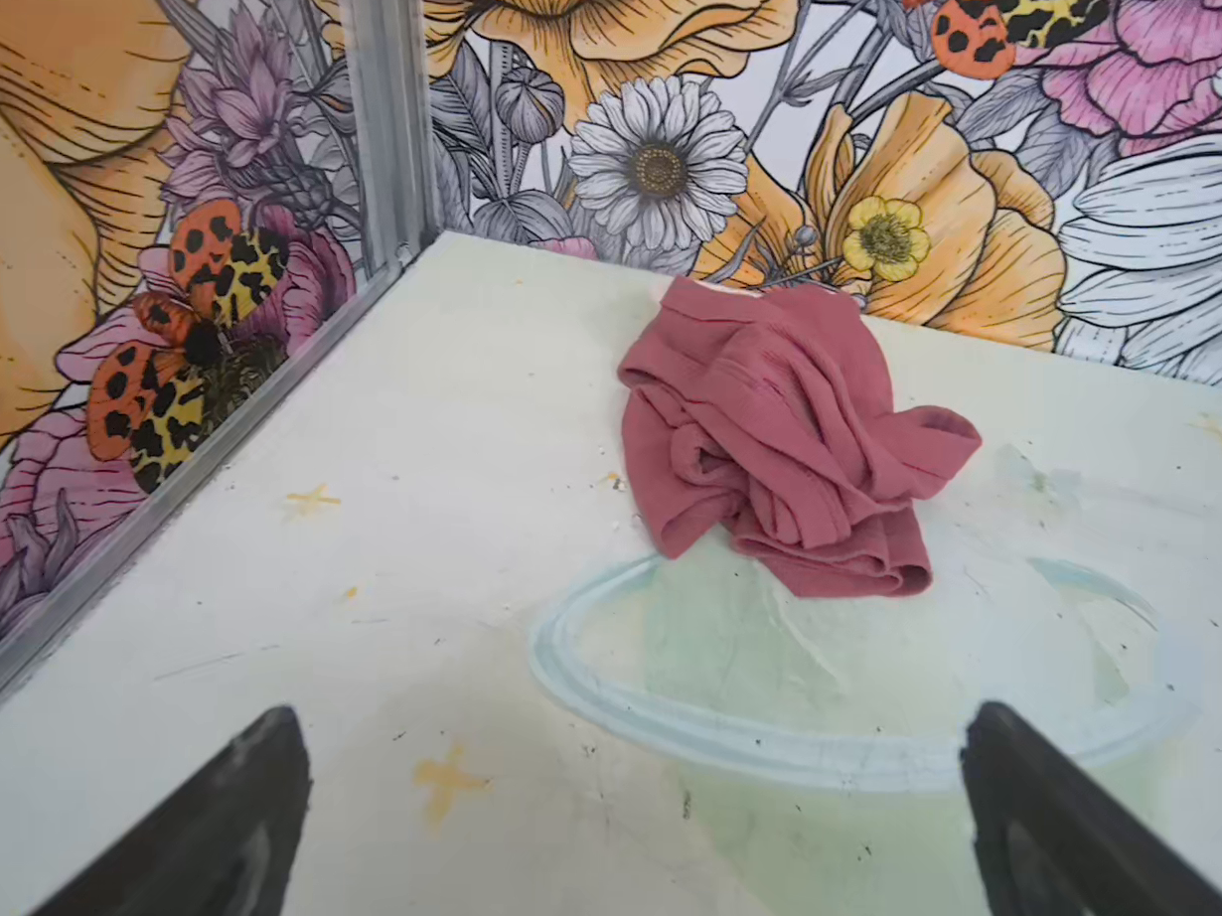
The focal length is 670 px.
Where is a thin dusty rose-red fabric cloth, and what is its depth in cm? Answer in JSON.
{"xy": [772, 444], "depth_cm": 26.8}
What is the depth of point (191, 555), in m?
0.272
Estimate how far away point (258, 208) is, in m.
0.388
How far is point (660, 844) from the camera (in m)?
0.212
